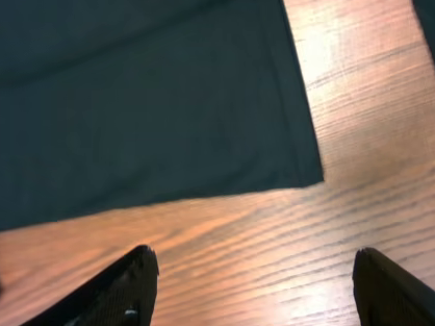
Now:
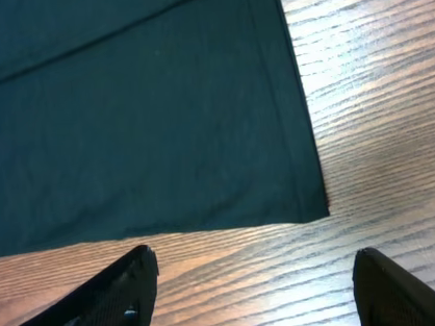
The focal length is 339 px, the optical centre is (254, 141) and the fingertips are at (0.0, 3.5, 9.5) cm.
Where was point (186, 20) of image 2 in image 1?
[206, 23]
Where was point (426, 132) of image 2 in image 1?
[402, 115]
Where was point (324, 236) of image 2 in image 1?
[319, 199]
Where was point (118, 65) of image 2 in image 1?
[145, 60]
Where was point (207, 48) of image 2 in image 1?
[223, 46]
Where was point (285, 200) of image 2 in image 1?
[288, 169]
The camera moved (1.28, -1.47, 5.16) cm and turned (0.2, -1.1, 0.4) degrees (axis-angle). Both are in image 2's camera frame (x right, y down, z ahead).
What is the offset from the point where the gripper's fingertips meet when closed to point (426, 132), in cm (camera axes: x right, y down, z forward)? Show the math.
Same point in image 1: (402, 115)
Lens distortion: small
Without the rotation = (402, 115) rotated by (-0.2, 1.1, -0.4) degrees = (410, 115)
Shift in y = 115 − 132 = -17 px
Pixels from centre = 115 − 141 = -26 px
Depth = (focal length × move down − pixels from centre × move ahead) / shift = (339 × (-1.47) − (-26) × 5.16) / (-17) = (-498.33 − (-134.16)) / (-17) = -364.17 / (-17) = 21.4 cm
Right of the camera ≈ 11.0 cm
Down from the camera ≈ -0.5 cm
From the fingertips = (right, down, depth) − fingertips = (11.0, -0.5, 21.4) − (0.0, 3.5, 9.5) = (11.0, -4.0, 11.9) cm
Between the fingers? no
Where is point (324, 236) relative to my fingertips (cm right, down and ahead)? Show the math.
Same point in image 1: (319, 199)
Lens distortion: small
Without the rotation = (319, 199) rotated by (-0.2, 1.1, -0.4) degrees = (326, 200)
Shift in y = 200 − 236 = -36 px
Pixels from centre = 200 − 141 = 59 px
Depth = (focal length × move down − pixels from centre × move ahead) / shift = (339 × (-1.47) − 59 × 5.16) / (-36) = (-498.33 − 304.44) / (-36) = -802.77 / (-36) = 22.3 cm
Right of the camera = (x − centre x) × depth / focal length = (324 − 254) × 22.3 / 339 = 4.6 cm
Down from the camera = (y − centre y) × depth / focal length = (236 − 141) × 22.3 / 339 = 6.2 cm
From the fingertips = (right, down, depth) − fingertips = (4.6, 6.2, 22.3) − (0.0, 3.5, 9.5) = (4.6, 2.7, 12.8) cm
Between the fingers? no
